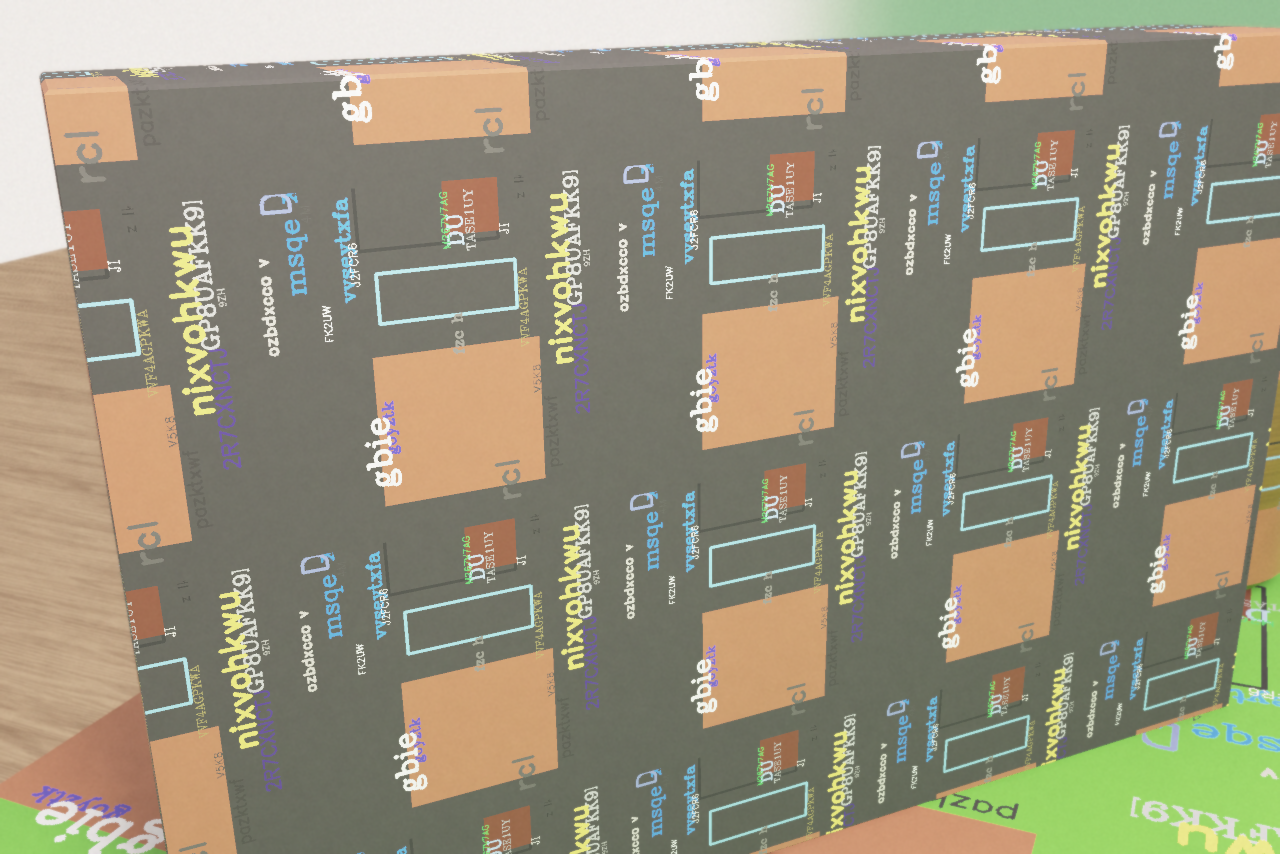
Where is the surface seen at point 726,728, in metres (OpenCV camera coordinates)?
(0.021, 0.074, 0.317)

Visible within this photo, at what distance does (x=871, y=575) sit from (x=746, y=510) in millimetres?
43

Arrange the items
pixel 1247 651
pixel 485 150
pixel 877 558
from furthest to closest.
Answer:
pixel 1247 651
pixel 877 558
pixel 485 150

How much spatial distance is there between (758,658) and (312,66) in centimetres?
16.9

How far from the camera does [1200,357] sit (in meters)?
0.348

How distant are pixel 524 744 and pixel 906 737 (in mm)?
110

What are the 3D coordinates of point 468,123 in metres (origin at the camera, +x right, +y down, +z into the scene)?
(-0.033, -0.058, 0.247)

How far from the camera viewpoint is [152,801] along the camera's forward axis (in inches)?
14.27

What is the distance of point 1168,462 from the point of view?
0.355 metres

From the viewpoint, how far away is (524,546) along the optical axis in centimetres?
27.9

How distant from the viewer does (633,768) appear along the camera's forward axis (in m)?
0.309

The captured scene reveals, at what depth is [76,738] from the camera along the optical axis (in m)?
0.393

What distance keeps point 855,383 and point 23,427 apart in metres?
3.355

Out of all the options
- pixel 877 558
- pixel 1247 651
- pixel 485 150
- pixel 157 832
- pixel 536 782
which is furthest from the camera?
pixel 1247 651

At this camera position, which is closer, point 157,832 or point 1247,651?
point 157,832

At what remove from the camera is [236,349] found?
0.241 meters

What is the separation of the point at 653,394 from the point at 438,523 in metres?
0.054

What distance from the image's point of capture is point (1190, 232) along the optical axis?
0.333m

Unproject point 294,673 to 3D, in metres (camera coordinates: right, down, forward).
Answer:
(-0.071, 0.050, 0.265)

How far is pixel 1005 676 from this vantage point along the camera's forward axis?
1.159 feet

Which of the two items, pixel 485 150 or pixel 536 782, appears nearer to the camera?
pixel 485 150

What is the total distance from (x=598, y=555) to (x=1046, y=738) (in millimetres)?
160

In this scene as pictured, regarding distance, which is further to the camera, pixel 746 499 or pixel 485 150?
pixel 746 499
